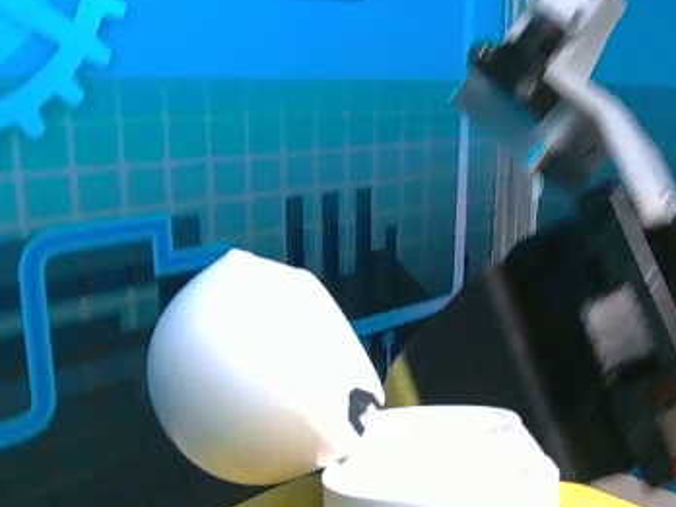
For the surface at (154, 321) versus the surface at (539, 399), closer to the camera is the surface at (539, 399).
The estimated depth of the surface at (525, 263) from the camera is 186 millimetres.
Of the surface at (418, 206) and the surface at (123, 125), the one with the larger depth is the surface at (418, 206).
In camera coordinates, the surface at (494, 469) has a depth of 66 millimetres.
